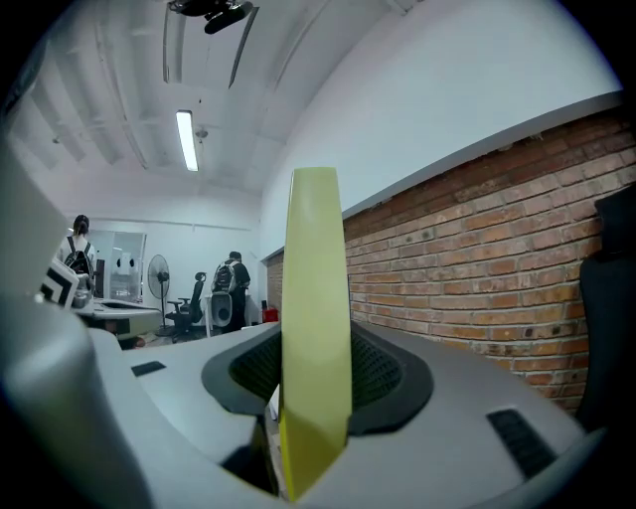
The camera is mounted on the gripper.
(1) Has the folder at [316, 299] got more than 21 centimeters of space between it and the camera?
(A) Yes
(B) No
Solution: B
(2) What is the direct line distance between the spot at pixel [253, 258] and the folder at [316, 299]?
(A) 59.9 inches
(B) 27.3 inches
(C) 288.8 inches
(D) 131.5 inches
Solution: D
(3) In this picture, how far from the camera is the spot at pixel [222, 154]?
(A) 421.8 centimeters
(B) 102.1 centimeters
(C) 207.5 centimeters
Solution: C
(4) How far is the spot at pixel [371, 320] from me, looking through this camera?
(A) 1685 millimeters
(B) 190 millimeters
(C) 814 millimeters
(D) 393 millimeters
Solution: C
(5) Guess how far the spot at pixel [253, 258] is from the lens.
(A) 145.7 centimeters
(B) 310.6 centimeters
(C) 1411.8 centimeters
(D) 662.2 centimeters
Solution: B
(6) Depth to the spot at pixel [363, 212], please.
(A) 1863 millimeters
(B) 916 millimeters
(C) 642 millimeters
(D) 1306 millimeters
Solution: B
